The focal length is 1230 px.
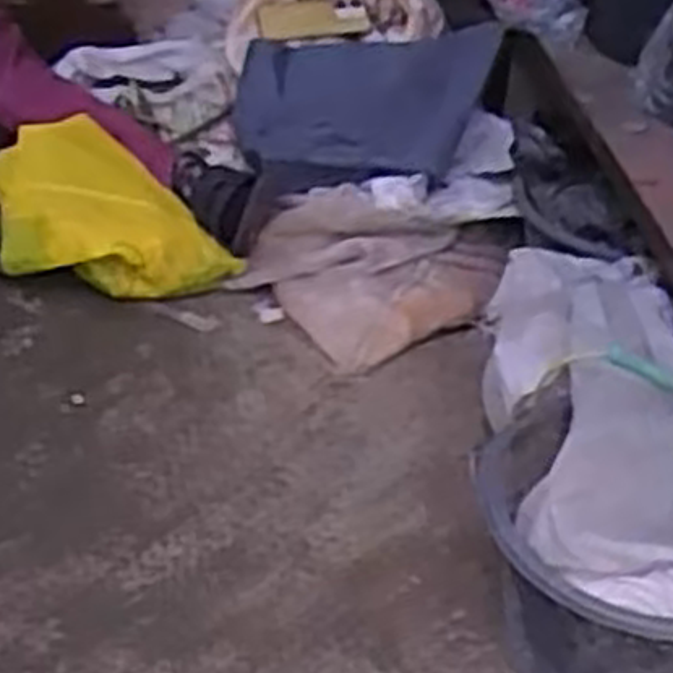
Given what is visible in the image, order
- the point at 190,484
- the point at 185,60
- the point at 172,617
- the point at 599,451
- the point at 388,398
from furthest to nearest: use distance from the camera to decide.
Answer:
the point at 185,60 → the point at 388,398 → the point at 190,484 → the point at 172,617 → the point at 599,451

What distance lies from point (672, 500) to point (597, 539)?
0.08m

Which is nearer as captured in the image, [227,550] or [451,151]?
[227,550]

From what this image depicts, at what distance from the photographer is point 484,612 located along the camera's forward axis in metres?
1.16

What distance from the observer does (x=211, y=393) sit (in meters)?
1.42

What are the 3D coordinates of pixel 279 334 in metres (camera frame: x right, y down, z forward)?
(-0.070, -0.003, 1.541)

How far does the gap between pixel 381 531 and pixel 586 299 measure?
34.8cm

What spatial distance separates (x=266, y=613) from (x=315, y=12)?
104.4 centimetres

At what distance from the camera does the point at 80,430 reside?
1.36 metres

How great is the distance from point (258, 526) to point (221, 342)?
31.3cm

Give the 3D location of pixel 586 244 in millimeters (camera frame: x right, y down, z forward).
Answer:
(280, -104, 1356)

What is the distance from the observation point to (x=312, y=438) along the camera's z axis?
1388 millimetres

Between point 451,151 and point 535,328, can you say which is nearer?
point 535,328

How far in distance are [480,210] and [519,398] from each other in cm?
52.5

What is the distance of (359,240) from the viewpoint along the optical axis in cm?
152.7

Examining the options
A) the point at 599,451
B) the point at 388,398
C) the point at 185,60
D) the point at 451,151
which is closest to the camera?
the point at 599,451

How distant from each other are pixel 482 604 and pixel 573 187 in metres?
0.51

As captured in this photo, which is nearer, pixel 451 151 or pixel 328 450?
pixel 328 450

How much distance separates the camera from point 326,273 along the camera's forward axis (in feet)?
5.07

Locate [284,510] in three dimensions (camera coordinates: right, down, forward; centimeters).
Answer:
(-5.2, 17.8, 127.5)

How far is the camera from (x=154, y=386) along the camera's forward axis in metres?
1.42

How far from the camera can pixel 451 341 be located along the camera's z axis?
1.52 m

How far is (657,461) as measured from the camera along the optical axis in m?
1.03
